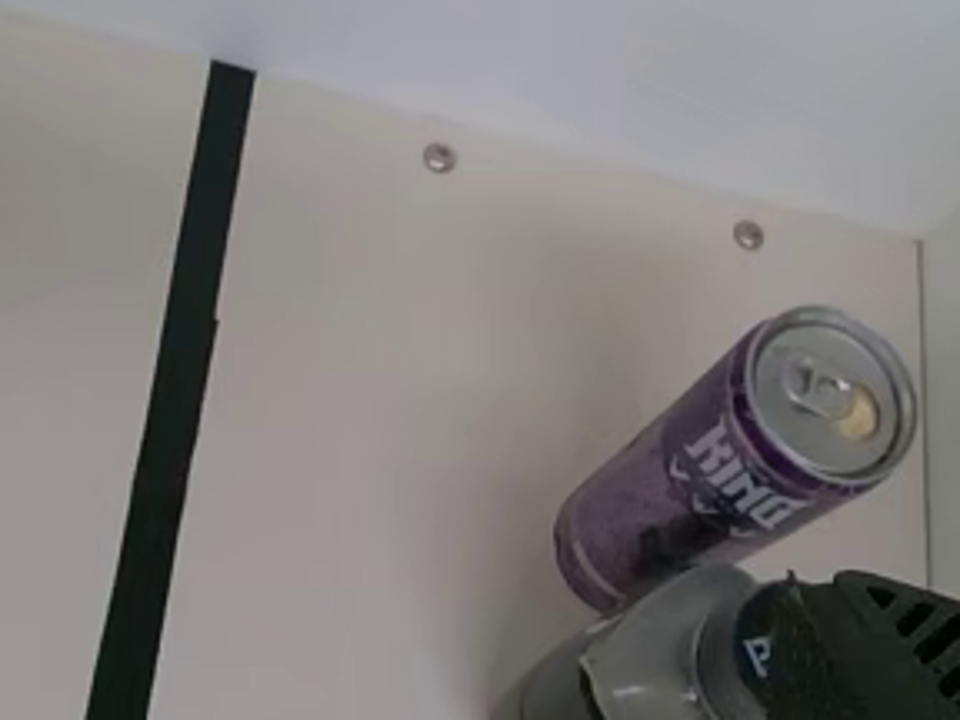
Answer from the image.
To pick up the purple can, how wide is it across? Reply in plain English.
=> 5.1cm
